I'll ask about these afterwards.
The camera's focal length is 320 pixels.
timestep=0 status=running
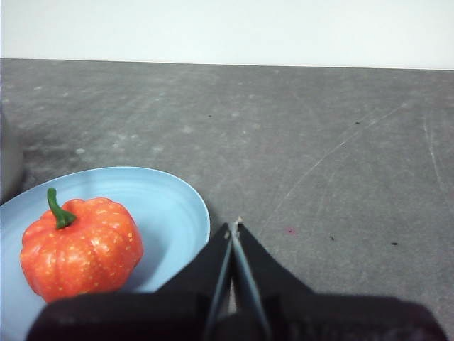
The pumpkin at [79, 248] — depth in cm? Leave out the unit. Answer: 20.7
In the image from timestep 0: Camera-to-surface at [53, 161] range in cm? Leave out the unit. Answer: 40.5
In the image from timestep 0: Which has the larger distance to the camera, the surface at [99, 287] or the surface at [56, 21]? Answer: surface at [56, 21]
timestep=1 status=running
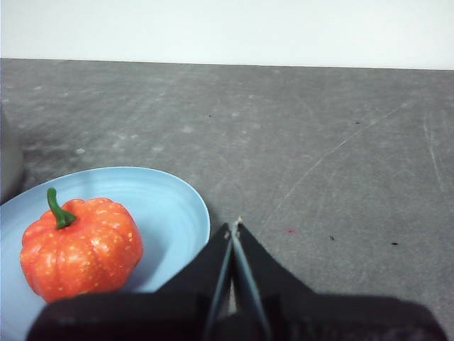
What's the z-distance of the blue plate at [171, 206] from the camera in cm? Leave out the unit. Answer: 31.9
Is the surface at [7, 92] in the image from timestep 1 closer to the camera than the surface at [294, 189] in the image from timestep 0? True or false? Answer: false
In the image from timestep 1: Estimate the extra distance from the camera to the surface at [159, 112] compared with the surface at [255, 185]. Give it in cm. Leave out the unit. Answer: 16.8
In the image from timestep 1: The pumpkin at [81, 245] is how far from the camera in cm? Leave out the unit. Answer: 20.9
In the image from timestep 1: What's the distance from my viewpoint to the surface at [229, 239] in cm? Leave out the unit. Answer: 11.0
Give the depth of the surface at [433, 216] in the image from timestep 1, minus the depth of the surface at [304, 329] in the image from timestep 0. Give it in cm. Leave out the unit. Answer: 25.1
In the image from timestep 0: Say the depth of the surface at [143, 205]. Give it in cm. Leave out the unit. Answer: 32.5
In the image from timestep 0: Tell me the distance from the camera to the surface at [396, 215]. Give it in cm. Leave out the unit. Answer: 30.8
